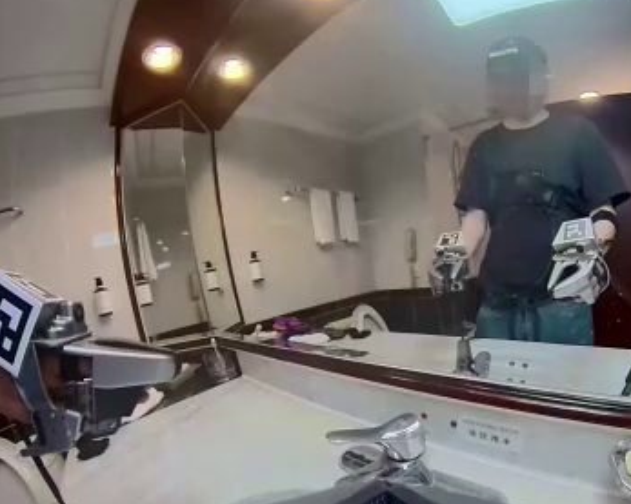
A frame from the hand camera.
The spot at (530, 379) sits 45.5 centimeters from the camera.
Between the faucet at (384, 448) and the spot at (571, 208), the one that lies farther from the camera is the spot at (571, 208).
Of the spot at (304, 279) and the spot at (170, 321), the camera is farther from the spot at (304, 279).
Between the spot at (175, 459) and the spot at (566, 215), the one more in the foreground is the spot at (175, 459).
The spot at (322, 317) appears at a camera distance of 184.3 centimeters.
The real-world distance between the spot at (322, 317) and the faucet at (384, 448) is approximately 160.1 centimeters.
